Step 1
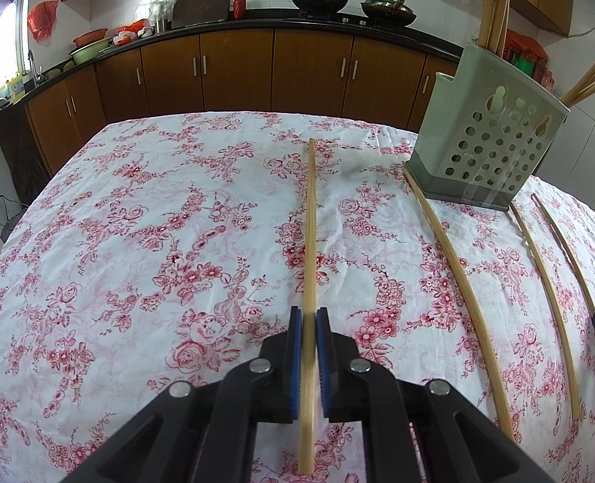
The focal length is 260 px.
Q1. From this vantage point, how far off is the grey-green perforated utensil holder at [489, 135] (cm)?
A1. 15.3 cm.

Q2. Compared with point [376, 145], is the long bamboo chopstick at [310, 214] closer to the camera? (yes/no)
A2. Yes.

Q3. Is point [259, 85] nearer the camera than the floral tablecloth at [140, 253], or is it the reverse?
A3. The floral tablecloth at [140, 253].

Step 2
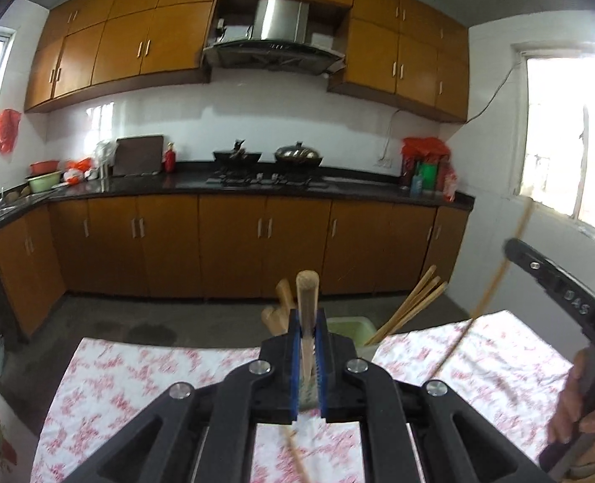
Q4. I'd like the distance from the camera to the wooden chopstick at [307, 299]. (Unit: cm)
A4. 10.0 cm.

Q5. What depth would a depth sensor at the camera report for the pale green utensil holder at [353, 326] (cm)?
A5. 36.2 cm.

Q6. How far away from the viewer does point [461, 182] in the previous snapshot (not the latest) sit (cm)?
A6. 19.5 cm.

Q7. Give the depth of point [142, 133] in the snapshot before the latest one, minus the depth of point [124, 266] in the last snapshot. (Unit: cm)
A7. -108.6 cm.

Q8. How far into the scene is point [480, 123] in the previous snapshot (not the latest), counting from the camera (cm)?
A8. 14.7 cm.

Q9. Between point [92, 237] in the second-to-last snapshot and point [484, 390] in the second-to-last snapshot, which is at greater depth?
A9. Point [92, 237] in the second-to-last snapshot.

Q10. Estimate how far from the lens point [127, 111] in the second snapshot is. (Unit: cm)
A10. 148.7 cm.

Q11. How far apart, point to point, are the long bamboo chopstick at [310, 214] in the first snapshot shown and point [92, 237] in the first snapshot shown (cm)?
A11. 16.8 cm.

